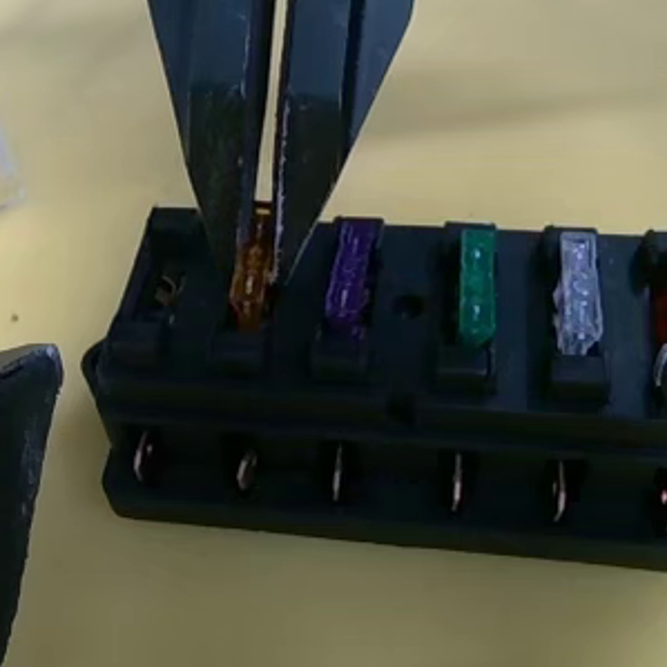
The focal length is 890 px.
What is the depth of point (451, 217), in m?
0.189
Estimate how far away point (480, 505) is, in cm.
13.9
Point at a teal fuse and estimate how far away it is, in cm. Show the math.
Position in the image: (478, 239)
Opposite edges: (477, 228), (477, 346)
Apparent span = 346 - 228 = 118 px
Actual span ≈ 1.9 cm
Distance from the camera = focal length * actual span / apparent span = 890 * 1.9 / 118 = 14.3 cm
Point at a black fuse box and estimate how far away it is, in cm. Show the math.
Position in the image: (389, 433)
Opposite edges: (392, 542), (407, 226)
Apparent span = sqrt((407 - 392)^2 + (542 - 226)^2) = 316 px
Actual span ≈ 5.0 cm
Distance from the camera = focal length * actual span / apparent span = 890 * 5.0 / 316 = 14.1 cm
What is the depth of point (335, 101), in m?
0.117
